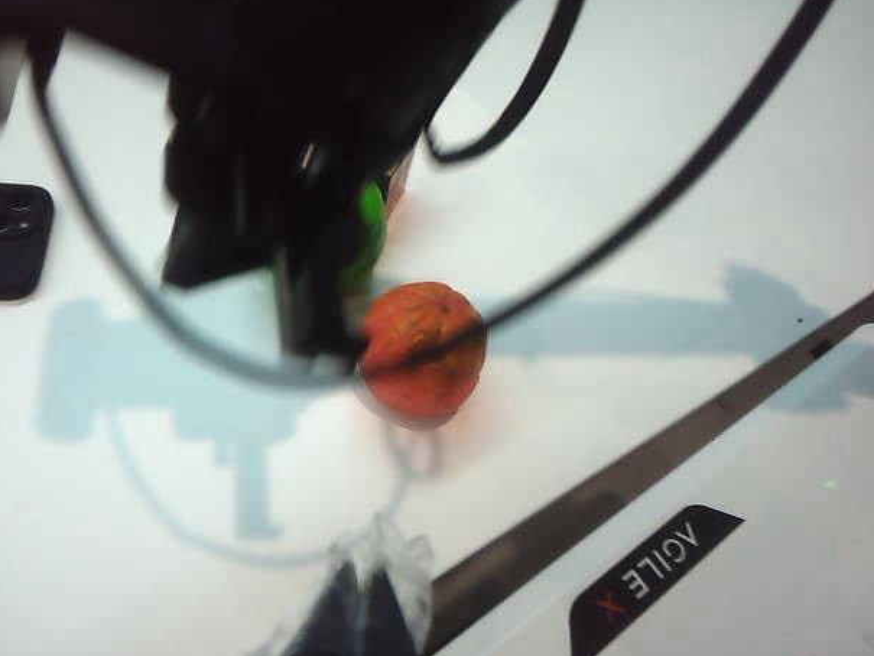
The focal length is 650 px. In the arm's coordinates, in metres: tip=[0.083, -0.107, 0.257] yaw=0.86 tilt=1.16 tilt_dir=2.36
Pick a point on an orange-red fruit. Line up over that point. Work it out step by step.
Orange-red fruit: at (425, 350)
Where the gripper would land: below the image
Offset right in the image ≈ 0.038 m
Offset up in the image ≈ 0.166 m
Image right, in the arm's axes = (cos(yaw), sin(yaw)) = (cos(0.86), sin(0.86)) = (0.652, 0.758)
Image up, in the arm's axes = (-sin(yaw), cos(yaw)) = (-0.758, 0.652)
Move = offset right · image right + offset up · image up = 0.038 · (0.652, 0.758) + 0.166 · (-0.758, 0.652) = (-0.101, 0.137) m
New position = tip + move = (0.083, -0.107) + (-0.101, 0.137) = (-0.018, 0.030) m
Length of the move = √((-0.101)² + 0.137²) = 0.170 m
Already lined up (within 0.02 m)? 0.170 ≥ 0.02, so no
